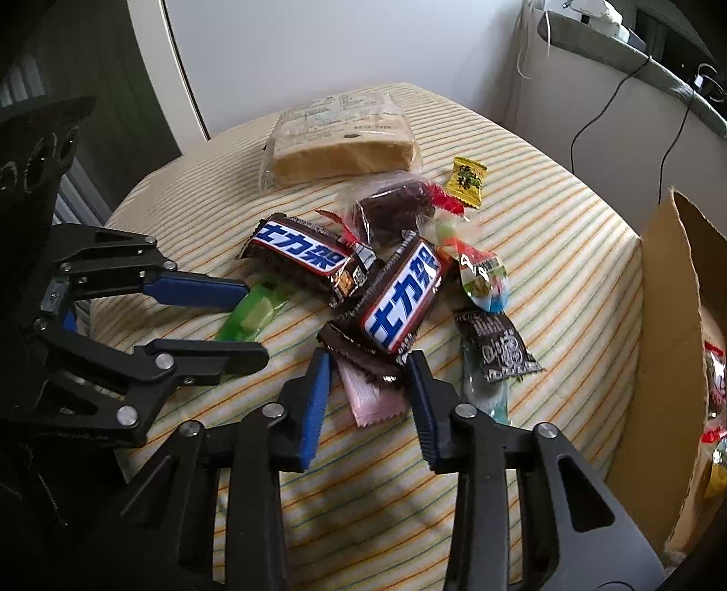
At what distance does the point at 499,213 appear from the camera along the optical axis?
174mm

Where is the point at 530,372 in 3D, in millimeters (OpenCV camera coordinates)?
(68, 35, 98)

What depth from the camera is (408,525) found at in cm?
8.3

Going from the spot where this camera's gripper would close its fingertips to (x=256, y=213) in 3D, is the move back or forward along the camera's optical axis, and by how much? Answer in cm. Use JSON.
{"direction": "forward", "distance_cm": 5.4}

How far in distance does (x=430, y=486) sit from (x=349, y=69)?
45.9 centimetres

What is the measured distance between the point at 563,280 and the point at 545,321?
3.6cm

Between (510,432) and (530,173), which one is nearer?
(510,432)

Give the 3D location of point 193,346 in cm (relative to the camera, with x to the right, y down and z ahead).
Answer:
(-7.0, 2.4, 9.7)

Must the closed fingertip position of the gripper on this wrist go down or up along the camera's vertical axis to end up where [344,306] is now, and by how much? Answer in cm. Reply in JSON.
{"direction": "up", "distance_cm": 2.7}

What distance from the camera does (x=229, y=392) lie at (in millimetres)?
117

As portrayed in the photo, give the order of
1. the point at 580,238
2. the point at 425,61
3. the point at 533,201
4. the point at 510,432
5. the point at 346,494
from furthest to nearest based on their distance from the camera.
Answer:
the point at 425,61
the point at 533,201
the point at 580,238
the point at 346,494
the point at 510,432

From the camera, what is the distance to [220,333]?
0.134 metres

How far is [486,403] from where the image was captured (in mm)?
107

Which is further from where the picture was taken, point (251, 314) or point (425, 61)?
point (425, 61)

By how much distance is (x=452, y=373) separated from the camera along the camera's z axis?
12.1 centimetres

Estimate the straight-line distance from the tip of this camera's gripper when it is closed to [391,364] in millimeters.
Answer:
17

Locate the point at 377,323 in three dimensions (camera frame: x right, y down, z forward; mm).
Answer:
(5, 15, 116)

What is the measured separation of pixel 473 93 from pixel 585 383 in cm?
56.2

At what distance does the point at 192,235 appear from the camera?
180 millimetres

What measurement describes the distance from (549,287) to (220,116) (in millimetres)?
400

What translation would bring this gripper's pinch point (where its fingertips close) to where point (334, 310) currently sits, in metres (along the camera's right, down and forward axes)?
(-0.017, -0.025, 0.009)

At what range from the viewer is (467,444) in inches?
2.61

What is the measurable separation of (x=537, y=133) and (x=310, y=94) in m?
0.474

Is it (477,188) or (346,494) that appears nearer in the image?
(346,494)

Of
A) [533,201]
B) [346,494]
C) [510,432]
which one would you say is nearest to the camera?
[510,432]

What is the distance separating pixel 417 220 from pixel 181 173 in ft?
0.850

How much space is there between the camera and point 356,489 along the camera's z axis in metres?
0.093
